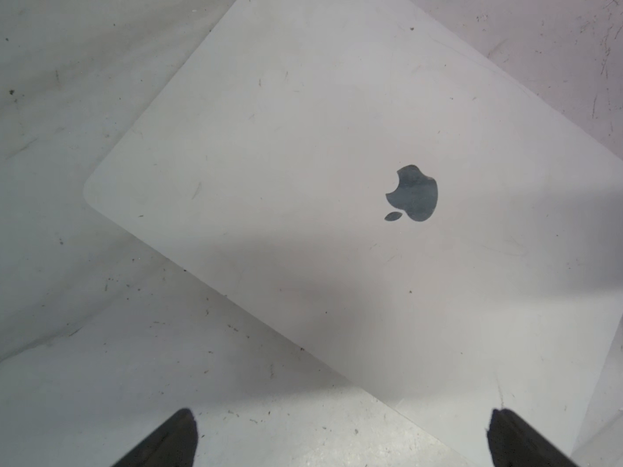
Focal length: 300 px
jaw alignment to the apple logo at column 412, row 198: right 38 millimeters; up 38 millimeters
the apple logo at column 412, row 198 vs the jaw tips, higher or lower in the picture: higher
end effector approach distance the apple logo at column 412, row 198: 112 millimeters
